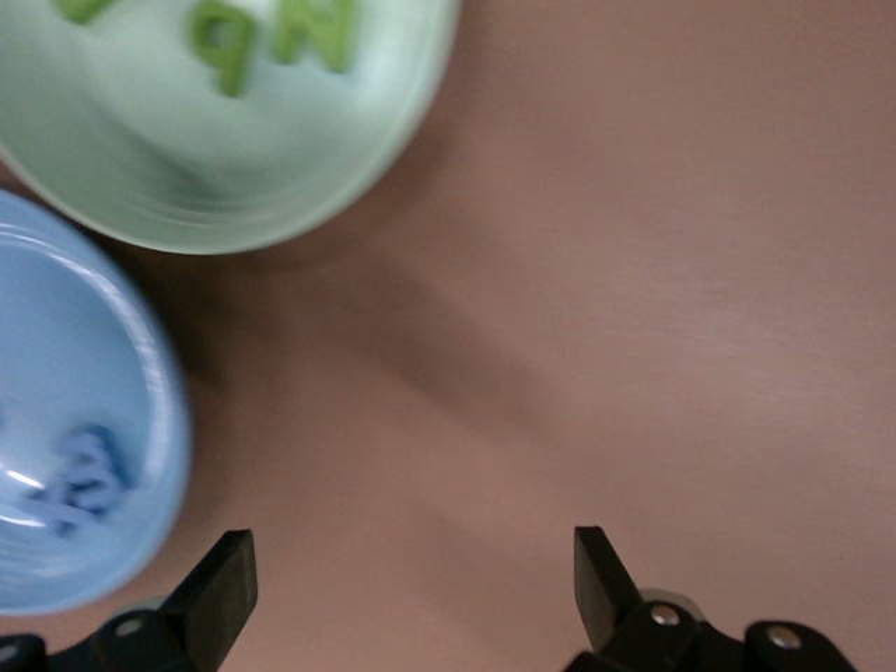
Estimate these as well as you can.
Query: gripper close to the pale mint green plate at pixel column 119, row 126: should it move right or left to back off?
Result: right
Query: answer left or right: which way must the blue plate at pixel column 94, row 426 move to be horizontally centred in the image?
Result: right
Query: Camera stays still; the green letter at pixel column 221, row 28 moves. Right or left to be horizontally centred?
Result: right
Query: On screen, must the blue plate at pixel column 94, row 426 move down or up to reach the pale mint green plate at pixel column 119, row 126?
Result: up
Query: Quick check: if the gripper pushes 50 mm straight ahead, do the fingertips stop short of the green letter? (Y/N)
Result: Y
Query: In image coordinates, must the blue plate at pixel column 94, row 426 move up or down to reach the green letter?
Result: up
